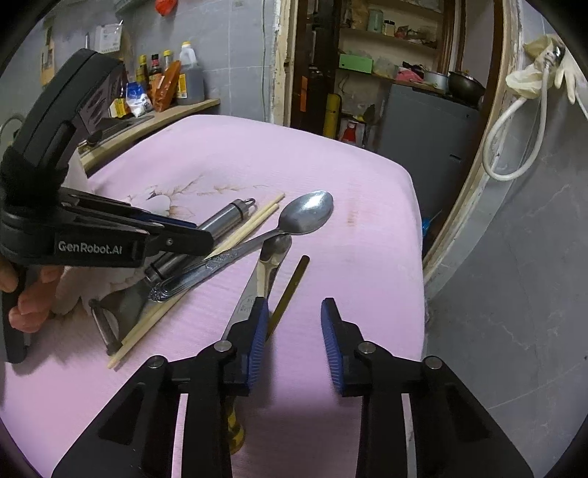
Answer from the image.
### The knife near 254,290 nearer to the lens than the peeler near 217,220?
yes

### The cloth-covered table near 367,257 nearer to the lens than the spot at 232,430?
no

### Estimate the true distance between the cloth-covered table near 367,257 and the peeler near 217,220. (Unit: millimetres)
about 122 millimetres

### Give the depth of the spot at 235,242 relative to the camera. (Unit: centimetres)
about 17.4 centimetres

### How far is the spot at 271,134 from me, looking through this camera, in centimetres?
about 33.5 centimetres

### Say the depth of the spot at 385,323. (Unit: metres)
about 0.129 metres

